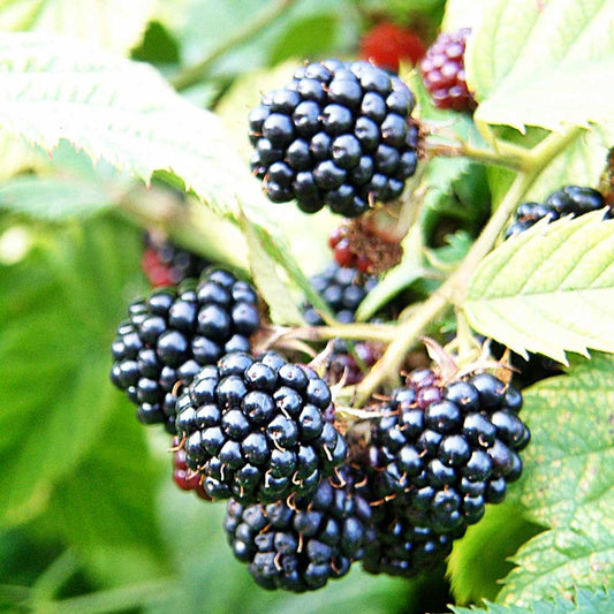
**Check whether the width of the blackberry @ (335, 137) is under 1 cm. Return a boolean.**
false

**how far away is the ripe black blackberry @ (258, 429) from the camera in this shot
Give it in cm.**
15.5 cm

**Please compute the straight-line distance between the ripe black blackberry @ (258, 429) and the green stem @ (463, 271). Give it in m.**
0.041 m

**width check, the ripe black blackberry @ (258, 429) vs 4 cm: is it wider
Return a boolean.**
false

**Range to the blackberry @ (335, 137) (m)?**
0.171 m

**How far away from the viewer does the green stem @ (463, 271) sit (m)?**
0.178 m

